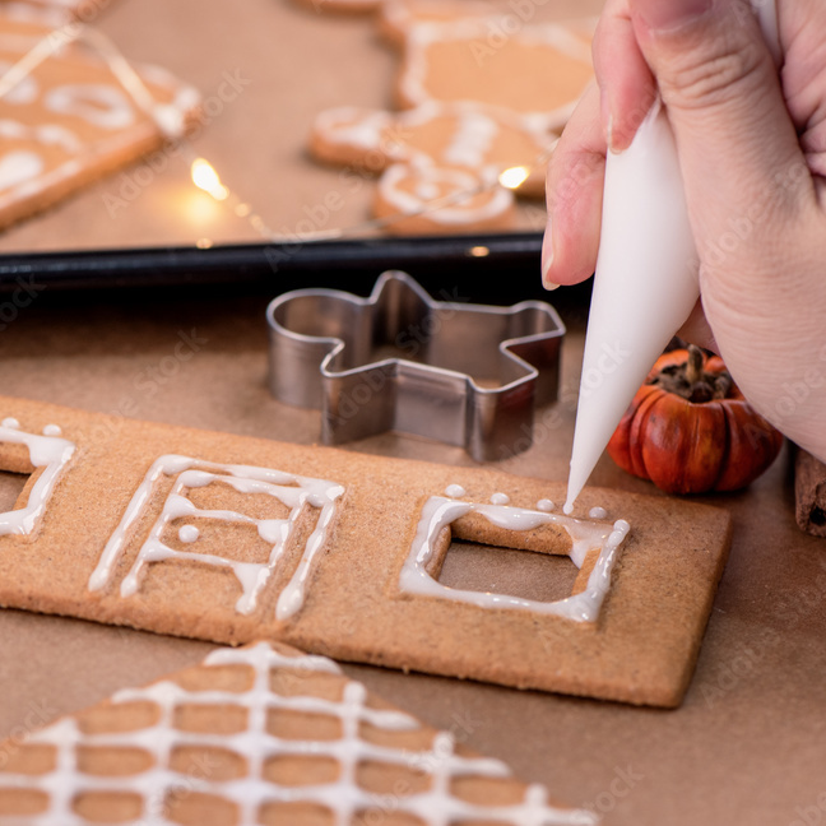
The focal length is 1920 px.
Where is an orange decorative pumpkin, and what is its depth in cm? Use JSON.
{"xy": [694, 428], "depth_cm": 34.0}
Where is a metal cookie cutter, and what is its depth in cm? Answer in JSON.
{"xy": [416, 365], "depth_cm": 35.3}
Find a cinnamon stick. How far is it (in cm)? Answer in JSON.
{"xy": [822, 497], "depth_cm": 33.4}
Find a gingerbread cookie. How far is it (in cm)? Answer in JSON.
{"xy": [239, 537], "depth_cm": 32.9}
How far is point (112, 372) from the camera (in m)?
0.38
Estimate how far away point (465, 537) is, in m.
0.34
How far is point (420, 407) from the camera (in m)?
0.36
